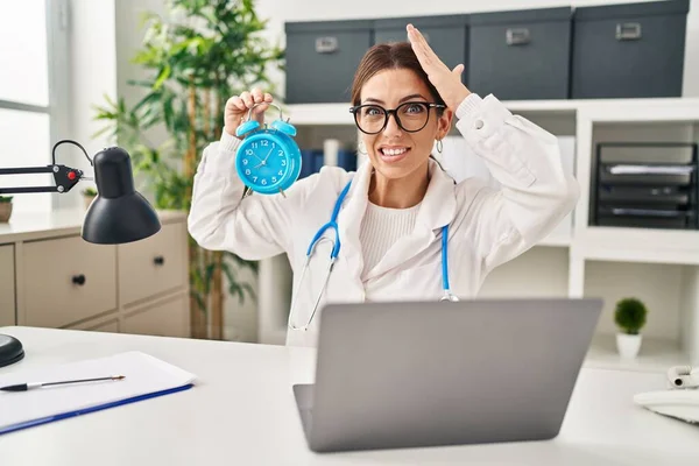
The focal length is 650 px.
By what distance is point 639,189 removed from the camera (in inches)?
89.6

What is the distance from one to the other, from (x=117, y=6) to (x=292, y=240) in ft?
6.14

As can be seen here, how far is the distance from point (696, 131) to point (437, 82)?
151 cm

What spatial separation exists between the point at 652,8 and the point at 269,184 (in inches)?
62.2

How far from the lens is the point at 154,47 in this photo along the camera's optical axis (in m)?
2.66

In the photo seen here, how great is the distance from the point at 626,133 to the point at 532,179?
4.54 feet

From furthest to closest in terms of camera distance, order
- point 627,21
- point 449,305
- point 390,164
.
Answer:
point 627,21 > point 390,164 > point 449,305

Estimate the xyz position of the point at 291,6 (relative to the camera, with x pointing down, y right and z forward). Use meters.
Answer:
(-1.00, -0.25, 2.85)

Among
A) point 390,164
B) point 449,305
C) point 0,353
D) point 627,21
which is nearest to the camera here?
point 449,305

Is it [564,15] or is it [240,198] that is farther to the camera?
[564,15]

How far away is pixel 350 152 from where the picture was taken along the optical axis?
251cm

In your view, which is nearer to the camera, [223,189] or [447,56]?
[223,189]

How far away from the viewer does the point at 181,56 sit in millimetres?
2600

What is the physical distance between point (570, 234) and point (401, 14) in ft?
3.81

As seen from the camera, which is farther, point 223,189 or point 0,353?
point 223,189

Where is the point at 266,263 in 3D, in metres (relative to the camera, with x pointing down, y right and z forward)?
(0.12, -0.33, 2.60)

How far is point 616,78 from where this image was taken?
86.5 inches

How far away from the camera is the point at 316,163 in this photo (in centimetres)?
251

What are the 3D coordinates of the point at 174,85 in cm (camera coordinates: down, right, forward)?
(-71, -84, 311)

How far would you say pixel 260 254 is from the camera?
5.27 feet

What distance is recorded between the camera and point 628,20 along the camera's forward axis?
85.1 inches

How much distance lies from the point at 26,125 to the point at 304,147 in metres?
1.13

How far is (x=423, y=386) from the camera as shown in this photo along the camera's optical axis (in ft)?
2.32
